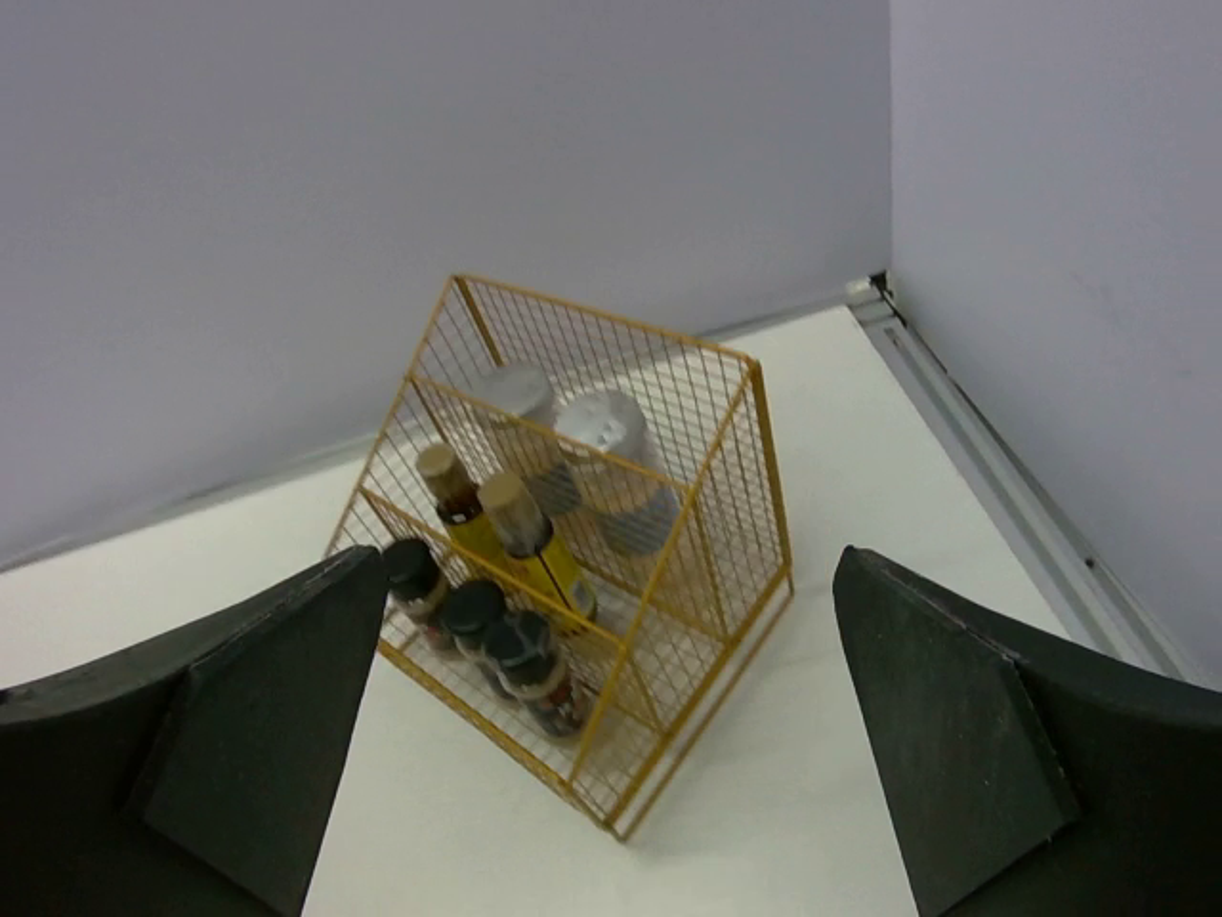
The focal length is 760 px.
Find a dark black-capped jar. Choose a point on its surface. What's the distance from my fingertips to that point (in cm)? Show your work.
Where the fingertips would meet: at (604, 561), depth: about 14.9 cm
Dark black-capped jar: at (524, 648), depth: about 42.6 cm
Ahead = object depth - fingertip depth = 42.6 - 14.9 = 27.7 cm
Right of the fingertips: about -4.5 cm
Down from the fingertips: about 8.8 cm
Total distance = sqrt(ahead^2 + right^2 + down^2) = sqrt(27.7^2 + (-4.5)^2 + 8.8^2) = 29.4 cm
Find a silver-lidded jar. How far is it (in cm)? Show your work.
Pixel: (634, 507)
Edge pixels: (579, 488), (658, 459)
Span in the image = sqrt((658 - 579)^2 + (488 - 459)^2) = 84 px
Actual span: about 5.4 cm
Distance from the camera = focal length * actual span / span in the image = 760 * 5.4 / 84 = 48.9 cm
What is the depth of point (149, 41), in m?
0.53
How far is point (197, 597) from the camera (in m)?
0.74
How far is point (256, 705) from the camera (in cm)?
9.8
